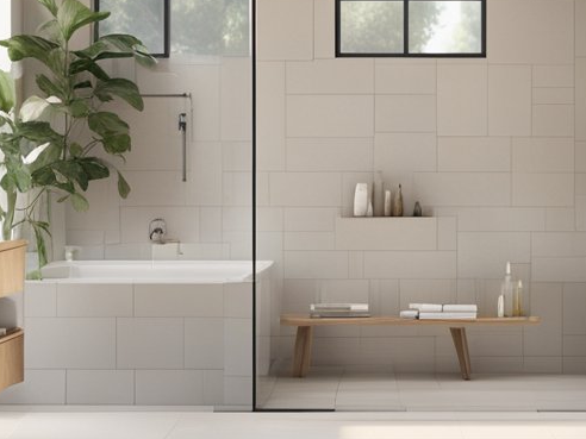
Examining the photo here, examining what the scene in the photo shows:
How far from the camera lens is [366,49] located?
18.2 feet

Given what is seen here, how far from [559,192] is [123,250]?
255 cm

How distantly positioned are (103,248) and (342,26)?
2114 mm

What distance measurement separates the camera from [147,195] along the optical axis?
6.62 metres

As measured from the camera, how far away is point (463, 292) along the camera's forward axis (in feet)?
18.6

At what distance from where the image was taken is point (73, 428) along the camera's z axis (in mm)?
5014

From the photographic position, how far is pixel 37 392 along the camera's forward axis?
550 cm

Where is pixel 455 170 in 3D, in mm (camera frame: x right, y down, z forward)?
(895, -268, 6040)

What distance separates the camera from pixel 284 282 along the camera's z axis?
5.63 meters

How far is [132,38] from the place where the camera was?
246 inches

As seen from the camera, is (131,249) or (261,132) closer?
(261,132)

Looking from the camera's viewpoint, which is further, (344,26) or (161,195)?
(161,195)

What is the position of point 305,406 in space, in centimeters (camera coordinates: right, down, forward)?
(6, 87, 524)

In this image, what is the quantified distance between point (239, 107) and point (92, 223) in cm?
110

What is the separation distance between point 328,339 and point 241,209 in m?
1.28

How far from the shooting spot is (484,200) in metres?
6.03

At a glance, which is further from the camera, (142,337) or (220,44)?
(220,44)

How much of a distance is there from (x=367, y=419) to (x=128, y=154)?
94.8 inches

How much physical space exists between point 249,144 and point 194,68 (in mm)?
613

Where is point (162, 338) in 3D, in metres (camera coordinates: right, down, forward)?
(-0.62, 0.57, 5.42)

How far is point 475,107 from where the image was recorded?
5.99 metres
